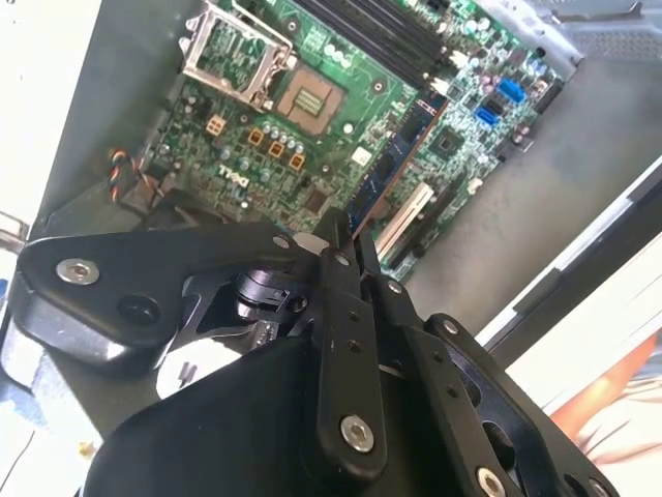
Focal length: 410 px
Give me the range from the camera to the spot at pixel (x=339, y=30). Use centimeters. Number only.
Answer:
28.4
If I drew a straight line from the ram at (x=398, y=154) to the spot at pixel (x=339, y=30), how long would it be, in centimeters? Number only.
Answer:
18.7
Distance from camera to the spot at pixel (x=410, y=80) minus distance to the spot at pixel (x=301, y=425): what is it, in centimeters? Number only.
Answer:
23.3
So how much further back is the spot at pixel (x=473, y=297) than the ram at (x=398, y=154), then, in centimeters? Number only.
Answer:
15.2
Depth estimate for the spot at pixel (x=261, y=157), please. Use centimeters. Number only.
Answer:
33.2
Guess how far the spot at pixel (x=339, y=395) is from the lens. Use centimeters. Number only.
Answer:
6.8
